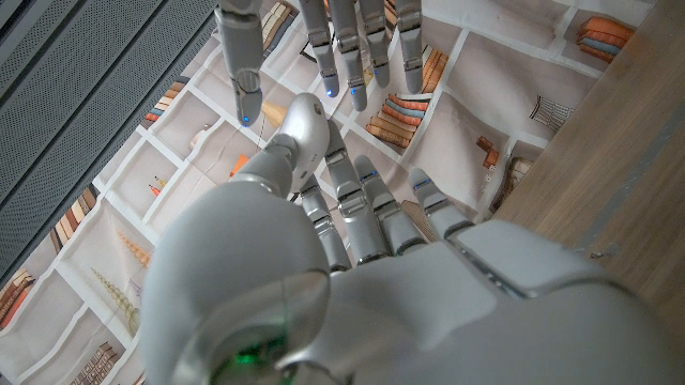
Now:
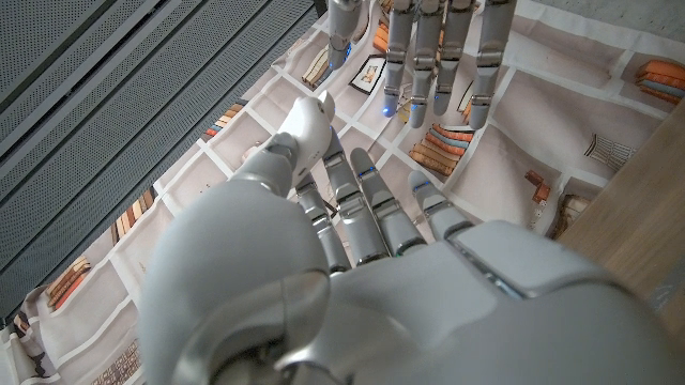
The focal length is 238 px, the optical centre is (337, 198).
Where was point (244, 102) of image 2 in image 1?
[185, 79]
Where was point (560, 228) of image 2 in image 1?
[506, 190]
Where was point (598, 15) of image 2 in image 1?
out of view
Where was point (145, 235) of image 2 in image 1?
[92, 238]
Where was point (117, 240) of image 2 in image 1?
[60, 246]
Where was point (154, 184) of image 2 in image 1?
[94, 180]
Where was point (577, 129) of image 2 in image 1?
[523, 92]
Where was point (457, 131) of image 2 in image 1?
[413, 100]
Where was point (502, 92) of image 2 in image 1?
[456, 56]
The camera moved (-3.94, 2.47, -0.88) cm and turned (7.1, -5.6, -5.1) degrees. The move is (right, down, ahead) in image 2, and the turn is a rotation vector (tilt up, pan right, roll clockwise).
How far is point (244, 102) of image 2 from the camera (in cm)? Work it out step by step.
Match in image 1: (185, 79)
Lens distortion: small, but non-square pixels can throw off triangulation
Depth: about 75.4 cm
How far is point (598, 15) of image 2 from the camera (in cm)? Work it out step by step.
Match in image 1: out of view, so can't triangulate
Depth: about 60.0 cm
